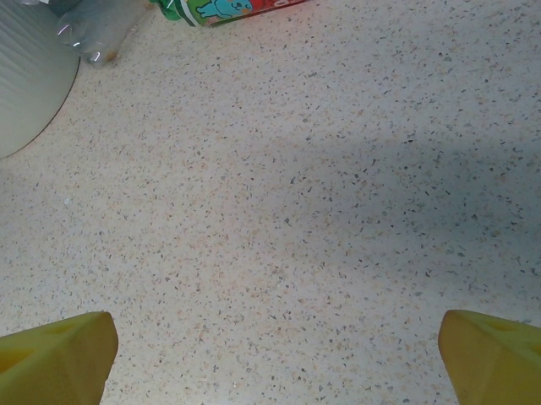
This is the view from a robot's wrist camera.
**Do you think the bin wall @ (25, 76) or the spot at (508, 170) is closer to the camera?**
spot at (508, 170)

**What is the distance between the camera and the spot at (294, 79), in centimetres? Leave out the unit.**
28.4

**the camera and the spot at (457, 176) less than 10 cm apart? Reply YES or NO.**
NO.

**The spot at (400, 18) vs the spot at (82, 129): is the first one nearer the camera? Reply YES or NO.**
YES.

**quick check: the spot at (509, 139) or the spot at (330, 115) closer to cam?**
spot at (509, 139)

